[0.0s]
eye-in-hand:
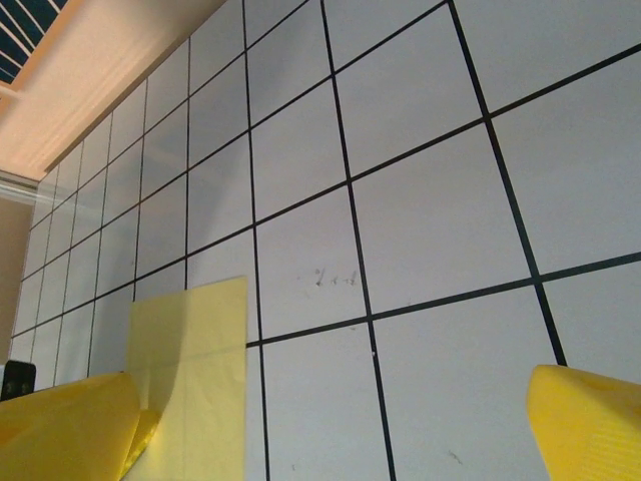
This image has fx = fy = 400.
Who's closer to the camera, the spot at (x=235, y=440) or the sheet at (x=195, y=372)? the spot at (x=235, y=440)
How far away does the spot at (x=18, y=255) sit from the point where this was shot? approximately 77.5 cm
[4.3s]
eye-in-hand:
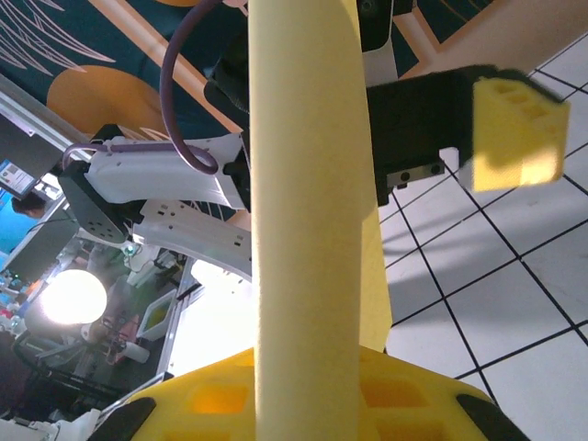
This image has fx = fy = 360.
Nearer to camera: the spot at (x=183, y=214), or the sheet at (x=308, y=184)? the sheet at (x=308, y=184)
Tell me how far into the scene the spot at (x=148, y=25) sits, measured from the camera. approximately 61.4 cm
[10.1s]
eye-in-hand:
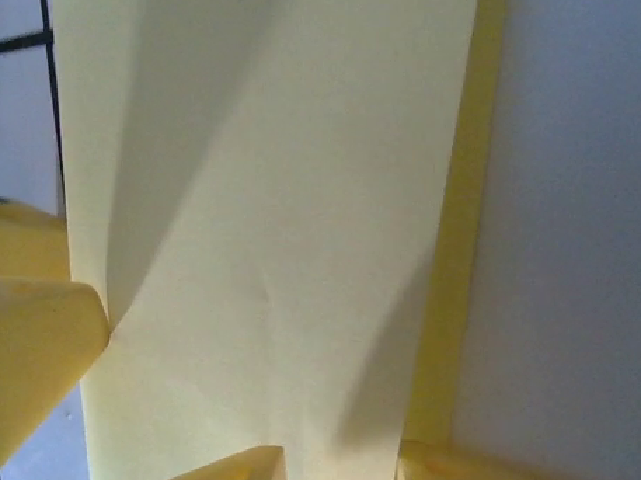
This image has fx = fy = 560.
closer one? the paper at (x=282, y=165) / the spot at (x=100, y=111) the paper at (x=282, y=165)
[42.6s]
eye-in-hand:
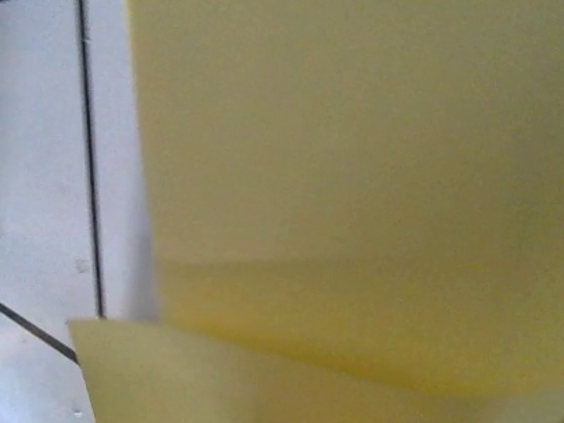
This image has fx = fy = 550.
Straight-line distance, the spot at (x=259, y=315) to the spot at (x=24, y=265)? approximately 10.4 cm
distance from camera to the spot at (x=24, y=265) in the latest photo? approximately 16.8 cm
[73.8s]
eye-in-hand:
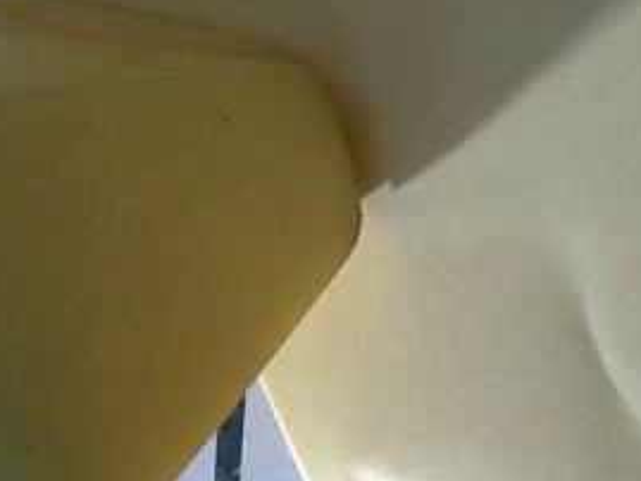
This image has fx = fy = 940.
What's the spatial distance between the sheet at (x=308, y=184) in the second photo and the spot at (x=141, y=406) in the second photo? approximately 4.8 cm
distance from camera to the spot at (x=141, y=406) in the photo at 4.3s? approximately 6.2 cm
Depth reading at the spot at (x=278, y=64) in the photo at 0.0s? approximately 37.2 cm
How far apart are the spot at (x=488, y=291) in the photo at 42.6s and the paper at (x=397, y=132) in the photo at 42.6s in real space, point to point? approximately 2.5 cm
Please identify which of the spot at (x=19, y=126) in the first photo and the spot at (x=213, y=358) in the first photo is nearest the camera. the spot at (x=213, y=358) in the first photo
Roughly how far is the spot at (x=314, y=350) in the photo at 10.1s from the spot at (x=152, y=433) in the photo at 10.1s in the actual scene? approximately 7.1 cm
